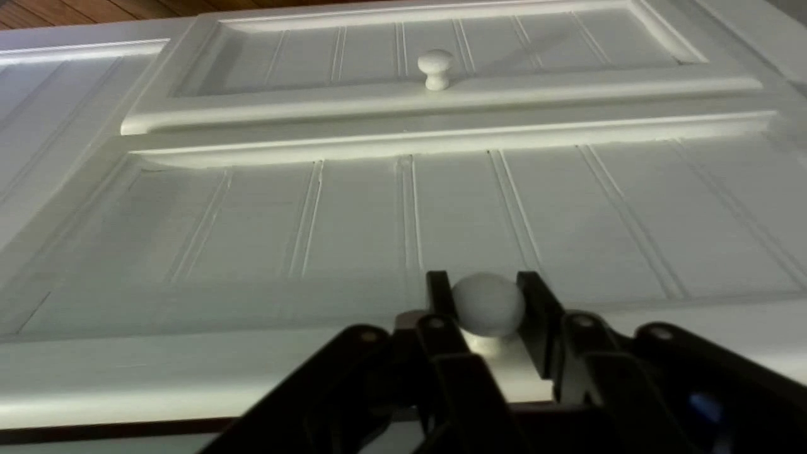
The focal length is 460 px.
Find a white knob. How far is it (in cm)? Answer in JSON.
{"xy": [435, 67], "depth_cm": 32.0}
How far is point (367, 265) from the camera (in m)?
0.236
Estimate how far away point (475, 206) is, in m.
0.263
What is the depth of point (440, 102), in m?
0.325
